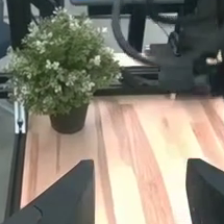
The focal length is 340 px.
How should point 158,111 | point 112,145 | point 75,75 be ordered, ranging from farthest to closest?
point 158,111, point 112,145, point 75,75

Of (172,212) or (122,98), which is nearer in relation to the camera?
(172,212)

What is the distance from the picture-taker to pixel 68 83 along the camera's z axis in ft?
1.663

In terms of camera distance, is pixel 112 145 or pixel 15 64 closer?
pixel 15 64

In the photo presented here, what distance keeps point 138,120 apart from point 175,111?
88mm

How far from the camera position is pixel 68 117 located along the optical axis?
2.009ft

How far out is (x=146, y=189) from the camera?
552 mm

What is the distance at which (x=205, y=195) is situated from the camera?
8.8 cm

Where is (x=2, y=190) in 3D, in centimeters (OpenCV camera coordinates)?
(-51.5, 36.8, 157.8)

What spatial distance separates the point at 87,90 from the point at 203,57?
0.751 ft

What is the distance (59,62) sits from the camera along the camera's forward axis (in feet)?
1.705

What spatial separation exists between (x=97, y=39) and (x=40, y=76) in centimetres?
11.0

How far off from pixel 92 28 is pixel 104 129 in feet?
0.670

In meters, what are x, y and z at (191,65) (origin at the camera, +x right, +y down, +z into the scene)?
(0.073, -0.043, 0.313)

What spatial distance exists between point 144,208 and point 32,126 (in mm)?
271

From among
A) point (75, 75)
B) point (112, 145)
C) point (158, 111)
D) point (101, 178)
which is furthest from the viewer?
point (158, 111)

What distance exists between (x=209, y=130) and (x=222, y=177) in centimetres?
60.6

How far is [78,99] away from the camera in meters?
0.530

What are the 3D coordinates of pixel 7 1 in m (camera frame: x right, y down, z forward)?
(-0.180, -0.191, 0.582)

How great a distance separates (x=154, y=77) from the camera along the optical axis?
784 millimetres

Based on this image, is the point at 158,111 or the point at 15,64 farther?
the point at 158,111

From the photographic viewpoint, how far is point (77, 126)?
2.093ft

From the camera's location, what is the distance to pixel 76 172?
0.311 feet
